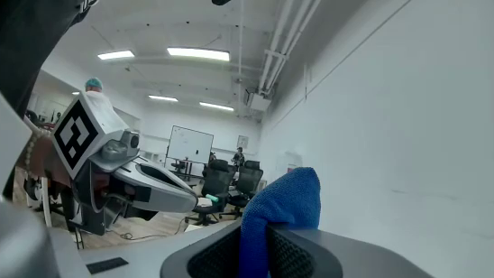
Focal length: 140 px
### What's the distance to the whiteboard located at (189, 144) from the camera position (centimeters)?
359.0 cm

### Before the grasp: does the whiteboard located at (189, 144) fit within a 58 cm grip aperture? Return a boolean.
false

